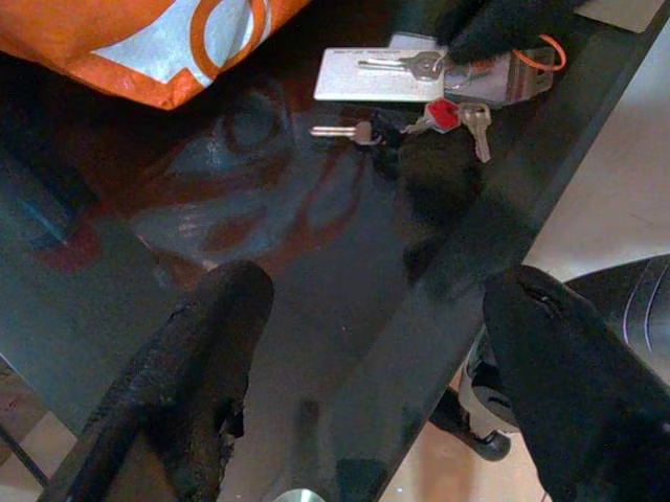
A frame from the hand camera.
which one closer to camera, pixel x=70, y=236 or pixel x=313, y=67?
pixel x=70, y=236
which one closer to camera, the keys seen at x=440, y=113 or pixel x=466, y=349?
pixel x=466, y=349
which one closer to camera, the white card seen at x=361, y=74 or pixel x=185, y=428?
pixel x=185, y=428
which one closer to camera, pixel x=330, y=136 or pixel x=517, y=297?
pixel x=517, y=297
